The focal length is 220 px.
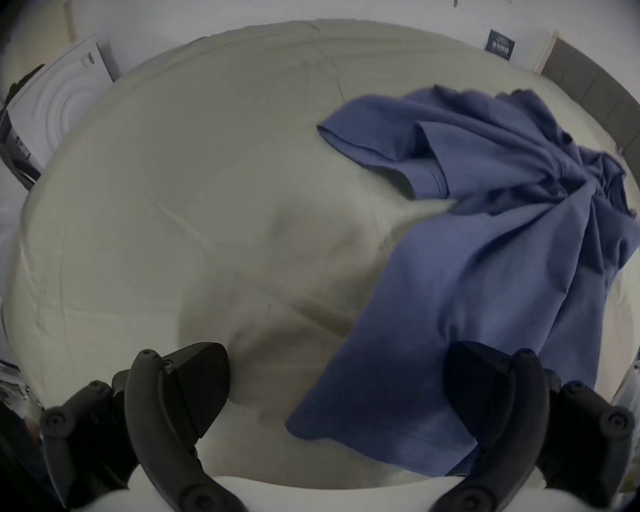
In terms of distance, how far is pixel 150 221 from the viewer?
0.12 meters

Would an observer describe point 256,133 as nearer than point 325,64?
Yes

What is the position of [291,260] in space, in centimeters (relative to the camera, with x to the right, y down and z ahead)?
(-1.5, 0.2, 10.9)

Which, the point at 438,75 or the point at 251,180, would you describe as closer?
the point at 251,180

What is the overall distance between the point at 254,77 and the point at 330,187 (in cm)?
19.9

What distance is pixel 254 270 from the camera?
109mm

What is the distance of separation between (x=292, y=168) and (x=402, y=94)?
0.15 metres

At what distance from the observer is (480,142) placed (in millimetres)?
108

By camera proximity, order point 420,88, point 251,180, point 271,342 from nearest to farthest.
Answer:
point 271,342 → point 251,180 → point 420,88

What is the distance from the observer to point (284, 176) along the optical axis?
12.7cm

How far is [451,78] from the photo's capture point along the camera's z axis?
0.19 m

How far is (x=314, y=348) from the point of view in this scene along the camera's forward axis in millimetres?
100

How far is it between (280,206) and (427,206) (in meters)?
0.08

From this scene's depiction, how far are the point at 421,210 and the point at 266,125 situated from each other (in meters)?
0.13

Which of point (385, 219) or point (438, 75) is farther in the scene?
point (438, 75)

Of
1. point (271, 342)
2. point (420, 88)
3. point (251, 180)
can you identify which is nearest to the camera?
point (271, 342)

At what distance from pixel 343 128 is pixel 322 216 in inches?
2.75

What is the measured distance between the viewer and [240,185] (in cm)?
12.7

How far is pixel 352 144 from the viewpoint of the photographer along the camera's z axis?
0.13 meters

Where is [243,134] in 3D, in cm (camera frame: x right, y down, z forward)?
(-6.2, -9.3, 14.5)

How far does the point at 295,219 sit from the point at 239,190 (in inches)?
1.71

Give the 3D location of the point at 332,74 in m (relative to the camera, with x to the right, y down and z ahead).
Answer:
(0.010, -0.198, 0.181)

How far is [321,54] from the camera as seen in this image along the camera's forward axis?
21.1 centimetres
